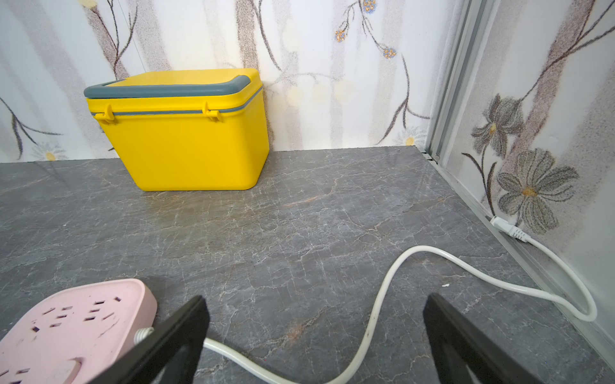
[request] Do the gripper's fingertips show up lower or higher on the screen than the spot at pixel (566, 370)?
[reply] higher
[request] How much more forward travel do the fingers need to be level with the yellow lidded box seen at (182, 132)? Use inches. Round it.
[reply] 10
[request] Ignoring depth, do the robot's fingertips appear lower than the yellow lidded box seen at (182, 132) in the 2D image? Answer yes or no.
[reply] yes
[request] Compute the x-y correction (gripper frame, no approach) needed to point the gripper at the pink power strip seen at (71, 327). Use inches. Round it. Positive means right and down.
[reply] (-8, 3)
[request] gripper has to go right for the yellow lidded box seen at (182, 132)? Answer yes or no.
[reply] no
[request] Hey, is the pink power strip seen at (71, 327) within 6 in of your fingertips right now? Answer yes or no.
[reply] no
